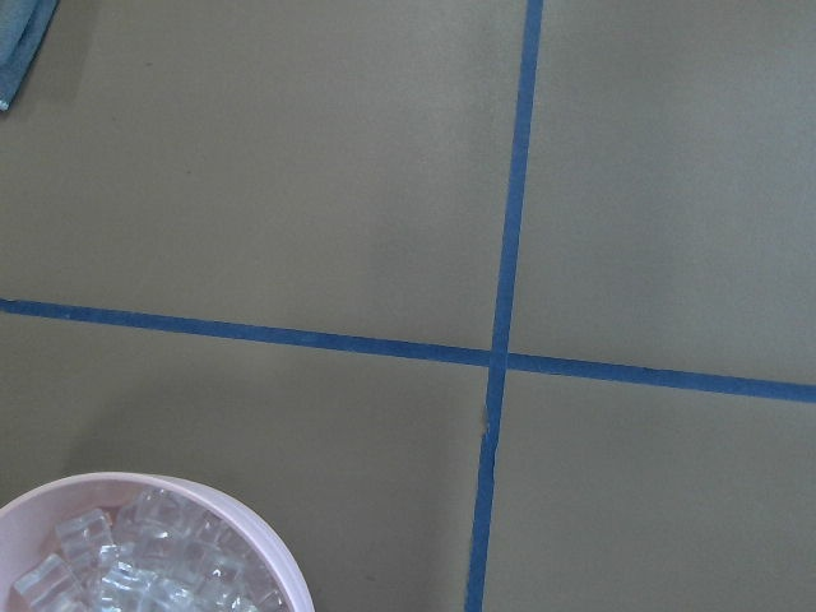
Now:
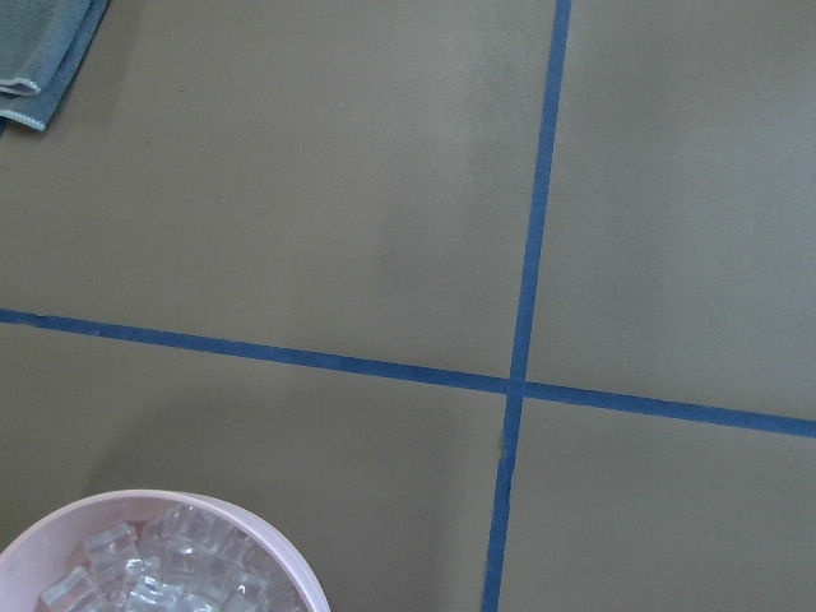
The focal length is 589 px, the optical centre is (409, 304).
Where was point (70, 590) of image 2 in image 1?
[44, 579]
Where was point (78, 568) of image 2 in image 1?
[52, 555]
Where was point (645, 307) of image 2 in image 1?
[630, 273]
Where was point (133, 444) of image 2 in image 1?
[108, 429]
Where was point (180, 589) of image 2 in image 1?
[155, 574]
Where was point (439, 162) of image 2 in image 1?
[414, 129]
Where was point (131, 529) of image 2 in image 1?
[105, 515]
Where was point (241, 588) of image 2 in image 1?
[217, 572]
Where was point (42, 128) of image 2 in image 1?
[5, 107]
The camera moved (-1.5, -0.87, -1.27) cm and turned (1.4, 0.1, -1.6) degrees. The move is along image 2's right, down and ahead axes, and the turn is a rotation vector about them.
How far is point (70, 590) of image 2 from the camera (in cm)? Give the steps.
Match in image 1: (44, 579)
Lens distortion: small
Without the rotation = (44, 579) rotated by (-1.4, -0.1, 1.6) degrees = (30, 587)
Parallax in x = 30 - 70 = -40 px
Pixels from centre = 30 - 409 = -379 px
Depth = (focal length · move right - pixels from centre · move ahead) / parallax = (589 · (-1.5) - (-379) · (-1.27)) / (-40) = (-883.5 - 481.33) / (-40) = -1364.83 / (-40) = 34.1 cm
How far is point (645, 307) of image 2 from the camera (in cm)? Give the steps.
Match in image 1: (630, 273)
Lens distortion: small
Without the rotation = (630, 273) rotated by (-1.4, -0.1, 1.6) degrees = (629, 294)
Parallax in x = 629 - 645 = -16 px
Pixels from centre = 629 - 409 = 220 px
Depth = (focal length · move right - pixels from centre · move ahead) / parallax = (589 · (-1.5) - 220 · (-1.27)) / (-16) = (-883.5 - (-279.4)) / (-16) = -604.1 / (-16) = 37.8 cm
